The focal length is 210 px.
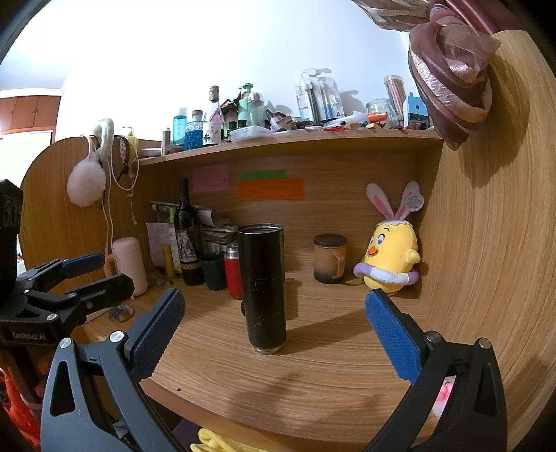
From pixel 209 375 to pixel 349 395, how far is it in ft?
0.676

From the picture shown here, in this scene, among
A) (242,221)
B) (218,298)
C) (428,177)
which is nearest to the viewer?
(428,177)

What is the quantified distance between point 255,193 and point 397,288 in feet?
1.567

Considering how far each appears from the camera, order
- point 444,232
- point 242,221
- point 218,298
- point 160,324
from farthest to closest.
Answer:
1. point 242,221
2. point 218,298
3. point 444,232
4. point 160,324

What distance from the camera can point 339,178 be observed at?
56.0 centimetres

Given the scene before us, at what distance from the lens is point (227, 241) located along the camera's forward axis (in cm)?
59.3

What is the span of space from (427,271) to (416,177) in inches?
9.68

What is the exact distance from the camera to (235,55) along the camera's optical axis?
0.558m

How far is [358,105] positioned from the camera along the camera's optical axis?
1.652 ft

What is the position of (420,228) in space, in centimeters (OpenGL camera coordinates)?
(35.7, 0.8, -43.9)

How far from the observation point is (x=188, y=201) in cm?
53.6

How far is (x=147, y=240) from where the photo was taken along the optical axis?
1.978 feet

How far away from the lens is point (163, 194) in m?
0.662

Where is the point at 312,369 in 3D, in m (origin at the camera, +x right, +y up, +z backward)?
(0.058, -0.209, -0.274)

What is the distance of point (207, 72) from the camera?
0.602 metres

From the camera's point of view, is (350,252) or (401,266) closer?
(401,266)

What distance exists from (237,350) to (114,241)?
425 millimetres

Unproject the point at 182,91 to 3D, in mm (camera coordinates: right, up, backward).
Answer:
(-360, 545, -649)

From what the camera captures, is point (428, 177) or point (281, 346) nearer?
point (281, 346)

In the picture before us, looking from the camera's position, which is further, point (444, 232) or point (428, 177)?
point (428, 177)

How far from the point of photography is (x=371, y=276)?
0.422 m

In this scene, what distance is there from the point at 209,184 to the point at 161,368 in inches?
22.70

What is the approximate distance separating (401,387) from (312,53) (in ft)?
2.722
